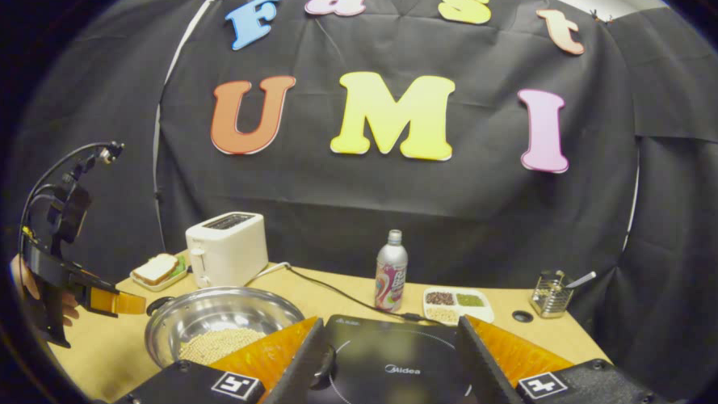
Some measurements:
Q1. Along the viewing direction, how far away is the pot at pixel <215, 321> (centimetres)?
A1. Its depth is about 35.2 cm.

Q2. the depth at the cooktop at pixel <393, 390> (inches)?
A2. Around 9.2 in.

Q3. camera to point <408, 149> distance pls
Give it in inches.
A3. That's 29.5 in.

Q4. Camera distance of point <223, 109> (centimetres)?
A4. It's 80.0 cm away.

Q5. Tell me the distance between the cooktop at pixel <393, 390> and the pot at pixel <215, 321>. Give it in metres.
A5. That's roughly 0.317 m.

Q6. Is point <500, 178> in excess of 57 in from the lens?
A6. no

